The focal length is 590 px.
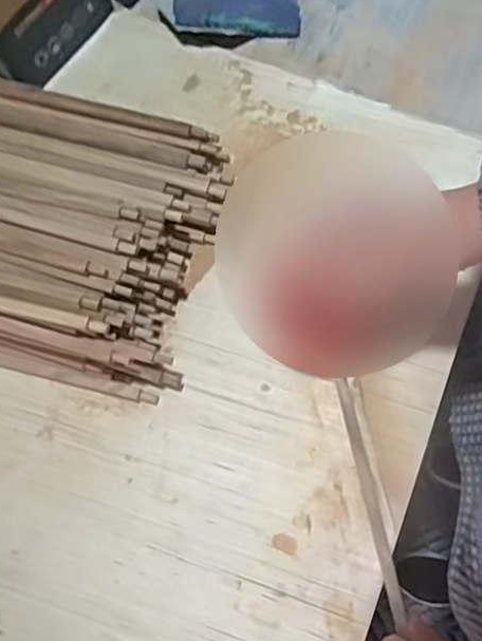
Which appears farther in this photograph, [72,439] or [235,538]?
[72,439]

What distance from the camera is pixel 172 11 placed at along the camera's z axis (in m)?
0.633

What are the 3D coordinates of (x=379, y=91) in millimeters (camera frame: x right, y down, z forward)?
(141, -220, 591)

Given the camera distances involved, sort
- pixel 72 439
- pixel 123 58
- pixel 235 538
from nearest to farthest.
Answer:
pixel 235 538
pixel 72 439
pixel 123 58

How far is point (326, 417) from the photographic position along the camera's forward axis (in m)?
0.494

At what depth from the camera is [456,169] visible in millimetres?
544

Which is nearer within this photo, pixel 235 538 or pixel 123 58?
pixel 235 538

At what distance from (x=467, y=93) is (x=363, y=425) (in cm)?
33.7

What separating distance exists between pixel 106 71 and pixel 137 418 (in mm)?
354

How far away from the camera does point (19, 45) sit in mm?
612

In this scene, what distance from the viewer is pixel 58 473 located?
20.90 inches

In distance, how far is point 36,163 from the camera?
57.6 cm

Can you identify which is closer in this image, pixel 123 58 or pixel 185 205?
pixel 185 205

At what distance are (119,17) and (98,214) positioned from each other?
0.845 feet

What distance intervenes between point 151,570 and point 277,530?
10.9 centimetres

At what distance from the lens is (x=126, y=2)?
2.205 ft

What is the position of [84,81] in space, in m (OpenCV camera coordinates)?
(-0.145, -0.229, 0.651)

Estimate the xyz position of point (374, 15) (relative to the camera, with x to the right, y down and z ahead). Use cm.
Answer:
(14.1, -30.2, 61.6)

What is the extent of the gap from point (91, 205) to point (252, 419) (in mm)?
224

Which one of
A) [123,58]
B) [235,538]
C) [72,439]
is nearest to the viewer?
[235,538]

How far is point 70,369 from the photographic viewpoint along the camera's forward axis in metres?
0.547

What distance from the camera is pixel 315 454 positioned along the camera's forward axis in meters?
0.488

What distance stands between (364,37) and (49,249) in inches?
14.47
